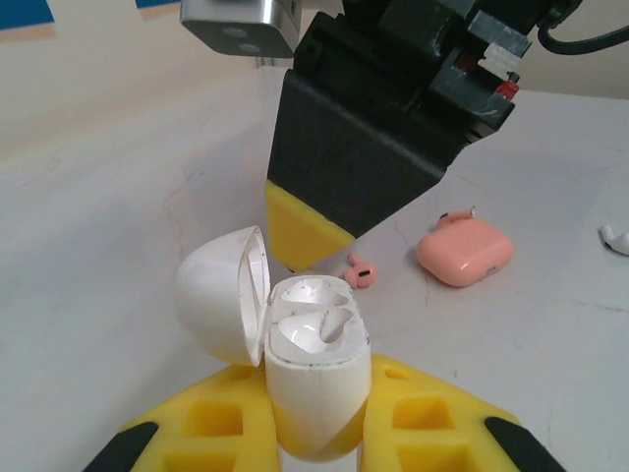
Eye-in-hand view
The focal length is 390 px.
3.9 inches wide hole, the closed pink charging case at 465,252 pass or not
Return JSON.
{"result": true}

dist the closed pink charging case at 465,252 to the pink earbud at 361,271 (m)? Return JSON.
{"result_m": 0.067}

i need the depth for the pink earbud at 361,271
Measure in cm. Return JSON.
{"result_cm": 24.5}

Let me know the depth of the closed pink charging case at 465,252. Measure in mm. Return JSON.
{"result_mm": 244}

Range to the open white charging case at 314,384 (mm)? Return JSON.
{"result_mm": 64}

